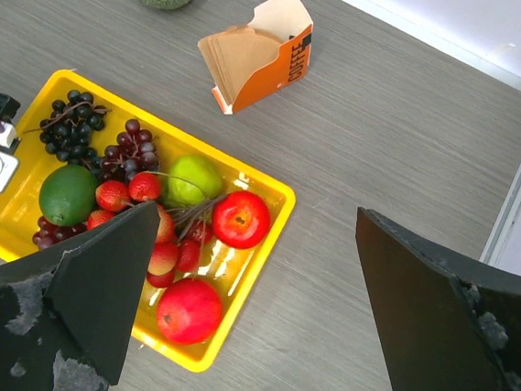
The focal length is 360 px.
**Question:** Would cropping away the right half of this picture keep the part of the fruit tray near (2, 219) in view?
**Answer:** yes

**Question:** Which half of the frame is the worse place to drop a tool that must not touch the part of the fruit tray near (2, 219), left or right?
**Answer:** left

